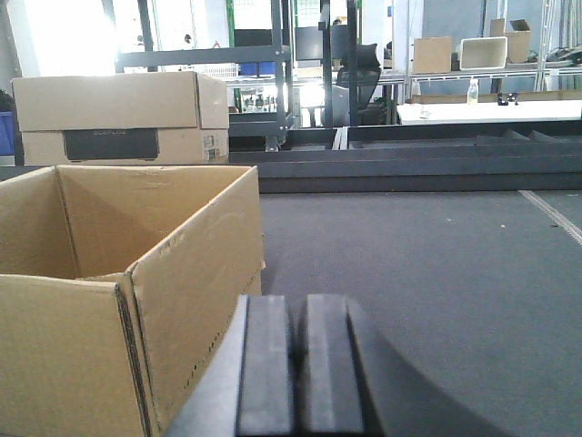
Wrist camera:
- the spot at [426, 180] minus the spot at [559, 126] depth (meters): -0.777
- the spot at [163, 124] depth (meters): 1.079
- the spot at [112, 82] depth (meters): 1.048
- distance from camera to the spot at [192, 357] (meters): 0.403
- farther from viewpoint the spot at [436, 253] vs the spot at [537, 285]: spot at [436, 253]
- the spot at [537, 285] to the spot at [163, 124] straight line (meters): 0.847
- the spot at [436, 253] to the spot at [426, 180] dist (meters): 0.314
